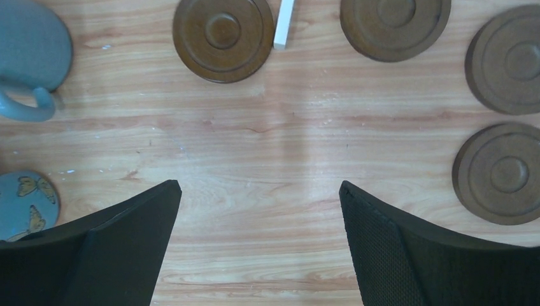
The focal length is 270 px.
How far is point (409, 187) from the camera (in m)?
0.305
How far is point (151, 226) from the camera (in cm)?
11.5
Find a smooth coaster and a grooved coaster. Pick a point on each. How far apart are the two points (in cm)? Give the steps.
Smooth coaster: at (223, 29), depth ~ 29.4 cm
Grooved coaster: at (392, 28), depth ~ 28.5 cm
Gap in the image plane ~ 17.8 cm
Depth gap = 29.4 - 28.5 = 0.9 cm
Straight-line distance = sqrt(gap in the image plane**2 + depth gap**2) = sqrt(17.8**2 + 0.9**2) = 17.8 cm
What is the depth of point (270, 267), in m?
0.322
